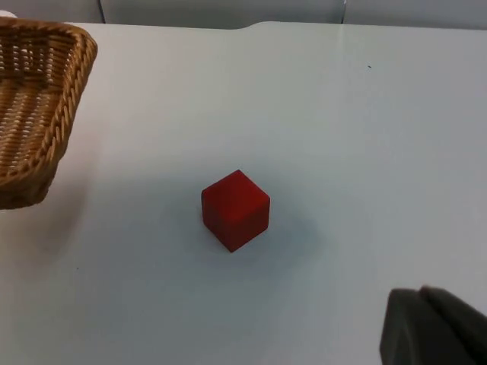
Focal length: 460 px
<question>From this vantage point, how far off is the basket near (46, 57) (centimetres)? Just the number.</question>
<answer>46</answer>
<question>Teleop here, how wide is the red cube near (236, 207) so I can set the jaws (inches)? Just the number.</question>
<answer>3</answer>
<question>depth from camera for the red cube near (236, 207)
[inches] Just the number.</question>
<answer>17</answer>
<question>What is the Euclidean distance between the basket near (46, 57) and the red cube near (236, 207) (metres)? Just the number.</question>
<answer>0.24</answer>
